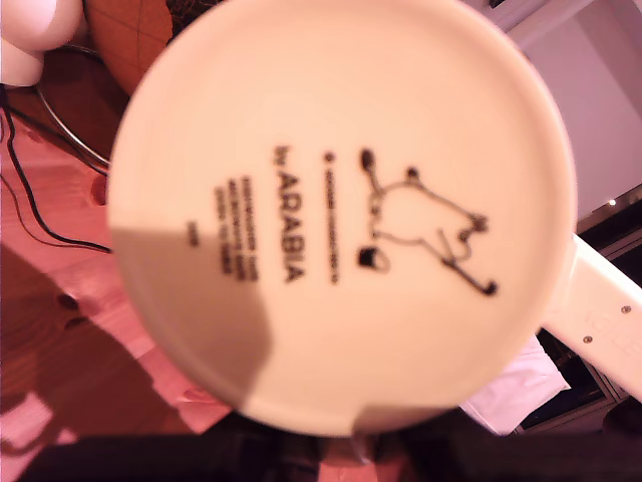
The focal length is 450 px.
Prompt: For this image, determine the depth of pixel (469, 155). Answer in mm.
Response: 72 mm

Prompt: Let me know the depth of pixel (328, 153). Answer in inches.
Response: 2.8 in

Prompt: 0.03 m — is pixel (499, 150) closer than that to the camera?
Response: no

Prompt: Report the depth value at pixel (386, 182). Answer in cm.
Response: 7.3 cm

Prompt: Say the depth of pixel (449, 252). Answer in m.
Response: 0.073 m

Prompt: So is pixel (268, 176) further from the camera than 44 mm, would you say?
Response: yes

